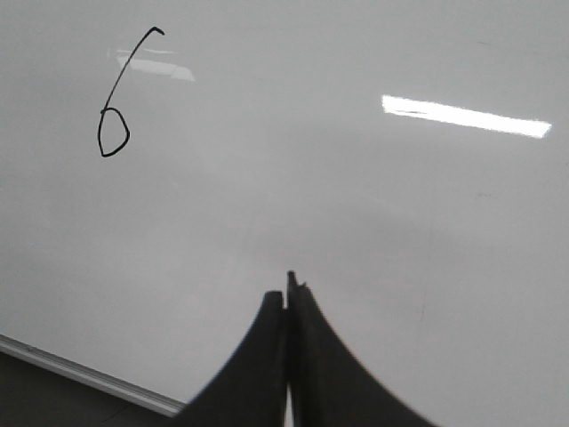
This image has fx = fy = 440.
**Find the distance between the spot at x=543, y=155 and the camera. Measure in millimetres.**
292

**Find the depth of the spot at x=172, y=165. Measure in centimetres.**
37

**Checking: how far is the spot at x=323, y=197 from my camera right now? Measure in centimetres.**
34

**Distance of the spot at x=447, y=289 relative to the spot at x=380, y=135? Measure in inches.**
5

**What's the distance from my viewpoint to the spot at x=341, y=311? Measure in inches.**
14

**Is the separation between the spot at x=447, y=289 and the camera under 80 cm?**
yes

